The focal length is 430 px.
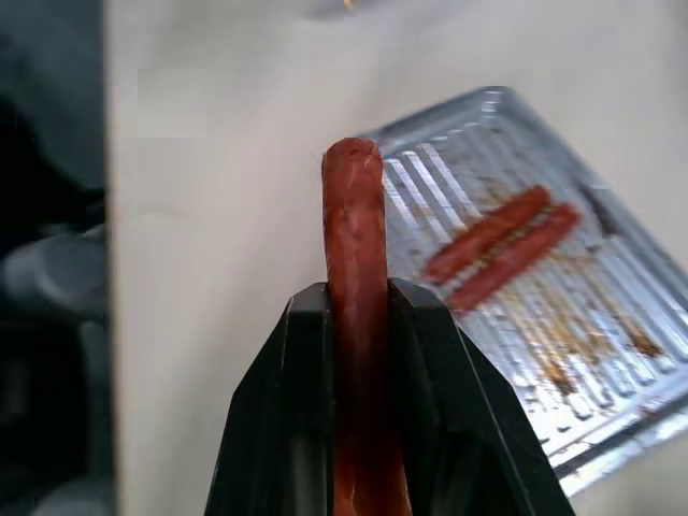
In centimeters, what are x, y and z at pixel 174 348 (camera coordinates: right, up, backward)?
(-9.7, -5.4, -25.2)

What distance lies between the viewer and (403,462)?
7.8 cm

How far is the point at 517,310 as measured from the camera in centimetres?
23.6

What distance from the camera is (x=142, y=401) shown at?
240mm

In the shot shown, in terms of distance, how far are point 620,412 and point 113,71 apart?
419mm

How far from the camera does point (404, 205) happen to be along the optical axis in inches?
10.52

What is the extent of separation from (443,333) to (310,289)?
0.03 m

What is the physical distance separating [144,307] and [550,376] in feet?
0.78

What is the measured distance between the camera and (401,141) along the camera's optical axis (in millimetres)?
282

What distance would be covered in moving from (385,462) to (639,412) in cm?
19.4

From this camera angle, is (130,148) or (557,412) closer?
(557,412)

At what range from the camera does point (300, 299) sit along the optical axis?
87mm

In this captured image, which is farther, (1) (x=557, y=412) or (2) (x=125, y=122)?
(2) (x=125, y=122)

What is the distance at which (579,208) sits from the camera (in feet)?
0.81

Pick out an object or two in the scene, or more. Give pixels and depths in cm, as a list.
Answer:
- sausage (355,242): 9.1 cm

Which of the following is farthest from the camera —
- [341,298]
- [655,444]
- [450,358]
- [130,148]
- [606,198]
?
[130,148]

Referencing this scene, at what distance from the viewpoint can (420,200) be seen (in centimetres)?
26.8

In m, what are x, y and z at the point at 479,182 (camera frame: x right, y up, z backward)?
(0.090, 0.048, -0.267)
